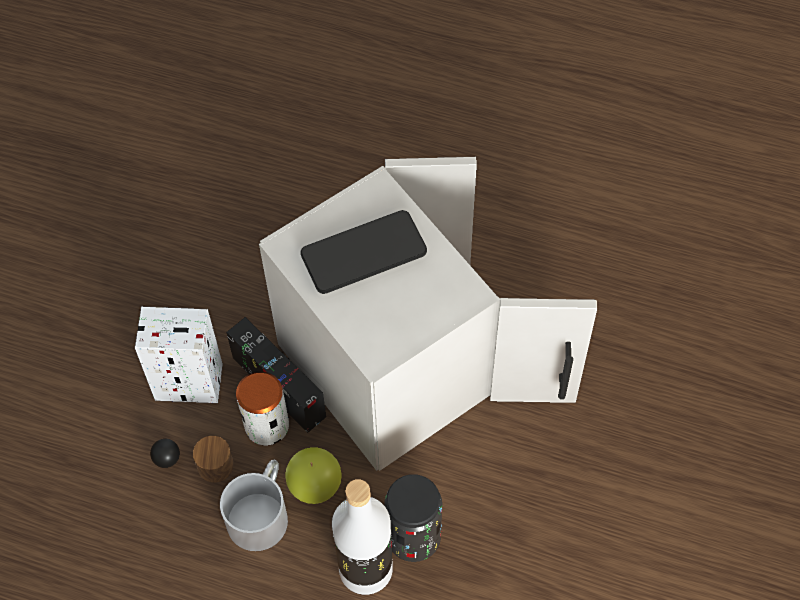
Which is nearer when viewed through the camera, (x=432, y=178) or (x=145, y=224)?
(x=432, y=178)

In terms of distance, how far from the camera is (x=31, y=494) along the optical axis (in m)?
2.08

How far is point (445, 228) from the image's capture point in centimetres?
213.5

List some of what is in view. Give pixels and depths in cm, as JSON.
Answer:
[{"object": "cylinder", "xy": [213, 458], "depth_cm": 204.9}, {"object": "box", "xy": [277, 364], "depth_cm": 207.8}]

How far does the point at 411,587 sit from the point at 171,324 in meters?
0.50

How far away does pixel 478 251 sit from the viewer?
2.27 meters

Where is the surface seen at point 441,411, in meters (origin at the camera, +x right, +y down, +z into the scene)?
(0.060, 0.161, 2.066)

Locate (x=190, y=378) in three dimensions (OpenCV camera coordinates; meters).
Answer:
(-0.304, 0.114, 2.073)

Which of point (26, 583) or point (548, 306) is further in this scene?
point (26, 583)

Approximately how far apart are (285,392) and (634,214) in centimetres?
64.9

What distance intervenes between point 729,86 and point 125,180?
1.02 metres

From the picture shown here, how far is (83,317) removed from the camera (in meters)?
2.22

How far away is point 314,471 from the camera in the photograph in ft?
6.60

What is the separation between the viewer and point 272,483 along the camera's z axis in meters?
2.01

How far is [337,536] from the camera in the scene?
1.84 meters

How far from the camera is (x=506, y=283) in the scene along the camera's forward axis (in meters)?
2.24

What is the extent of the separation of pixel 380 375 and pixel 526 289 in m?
0.47

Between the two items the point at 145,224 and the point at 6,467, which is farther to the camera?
the point at 145,224
